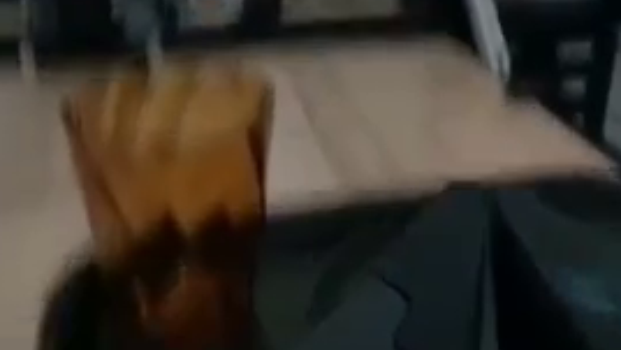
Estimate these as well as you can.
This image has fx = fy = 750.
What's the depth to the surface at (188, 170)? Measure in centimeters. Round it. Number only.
33

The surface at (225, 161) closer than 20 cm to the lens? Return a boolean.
false

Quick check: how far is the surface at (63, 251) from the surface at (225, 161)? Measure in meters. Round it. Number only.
0.17

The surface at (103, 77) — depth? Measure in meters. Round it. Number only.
0.71

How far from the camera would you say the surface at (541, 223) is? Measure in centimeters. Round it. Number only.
9

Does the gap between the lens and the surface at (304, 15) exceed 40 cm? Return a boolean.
true

